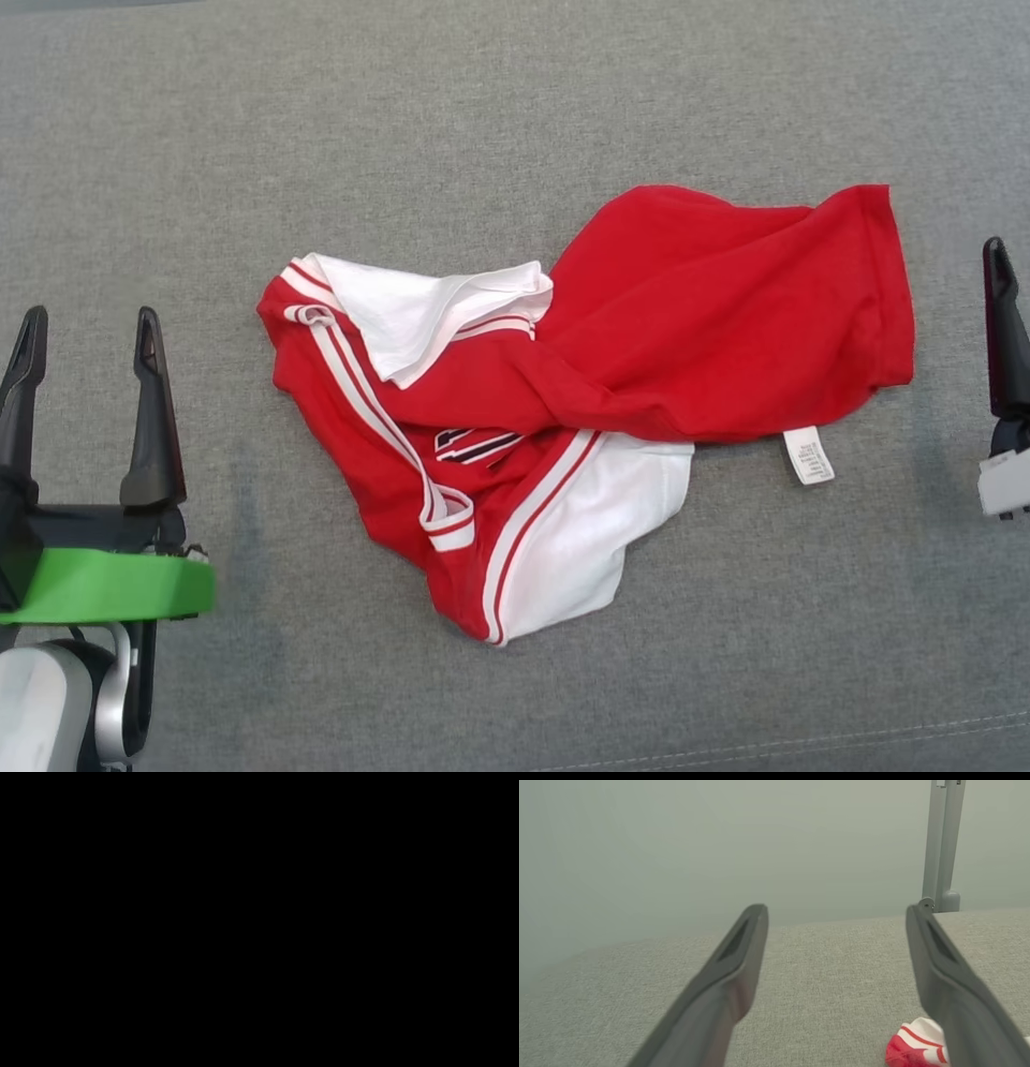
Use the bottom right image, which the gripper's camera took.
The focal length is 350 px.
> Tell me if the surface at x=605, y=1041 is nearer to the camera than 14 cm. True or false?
false
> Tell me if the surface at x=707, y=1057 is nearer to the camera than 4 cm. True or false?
false
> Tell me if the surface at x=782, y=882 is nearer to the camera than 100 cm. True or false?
true
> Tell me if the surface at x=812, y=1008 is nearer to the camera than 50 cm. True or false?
true
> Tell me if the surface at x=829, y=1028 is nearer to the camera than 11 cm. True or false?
false
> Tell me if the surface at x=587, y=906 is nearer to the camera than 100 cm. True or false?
true
